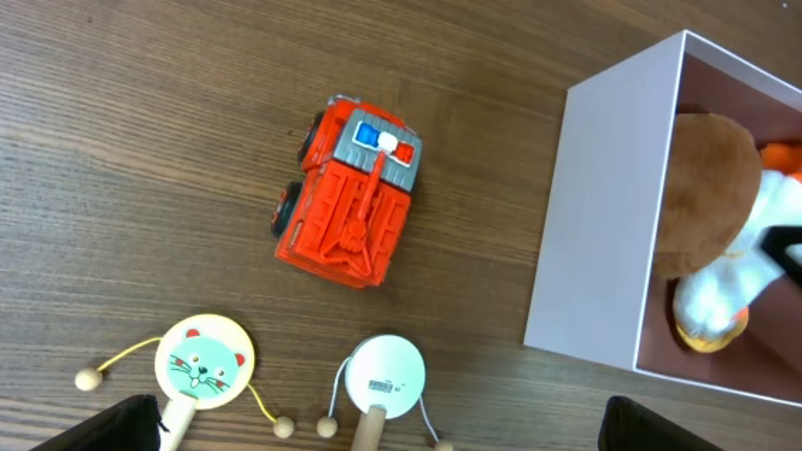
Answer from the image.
Query: In a nearest-first ordering of the white duck plush at (717,291) and the red toy truck by distance from the camera, would placing the red toy truck first be correct or wrong?
Result: correct
Query: Which way would you flick the red toy truck, left or right from the camera's view, to shrink its gap to the white duck plush at (717,291)?
Result: right
Query: Assuming the white duck plush at (717,291) and the red toy truck were identical in real size, which would cover more pixels, the red toy truck or the white duck plush at (717,291)?
Result: the red toy truck
Query: Rejecting the object shown lower in the frame, which of the red toy truck or the white duck plush at (717,291) would be chosen?
Result: the red toy truck
Query: If a hook dragged the brown plush at (714,156) horizontally until it lined up with the picture's centre, would it move left or right?
Result: left
Query: Is a rightward sweep from the image centre the one that risks meeting the white duck plush at (717,291)?
Result: yes
